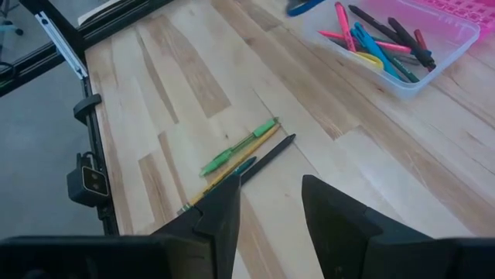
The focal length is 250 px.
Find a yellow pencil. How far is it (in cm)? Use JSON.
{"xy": [268, 134], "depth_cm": 36.6}
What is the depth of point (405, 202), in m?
0.28
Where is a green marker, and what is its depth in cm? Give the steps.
Pixel: (222, 158)
Edges: (200, 174), (276, 118)
Span in pixels = sqrt((276 - 200)^2 + (174 - 118)^2) = 94 px
Real span: about 13.9 cm
Depth = focal length * real span / span in pixels = 250 * 13.9 / 94 = 37.0 cm
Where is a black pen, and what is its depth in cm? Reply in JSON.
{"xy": [373, 22], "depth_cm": 41.0}
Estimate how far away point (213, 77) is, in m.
0.46
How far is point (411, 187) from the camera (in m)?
0.29
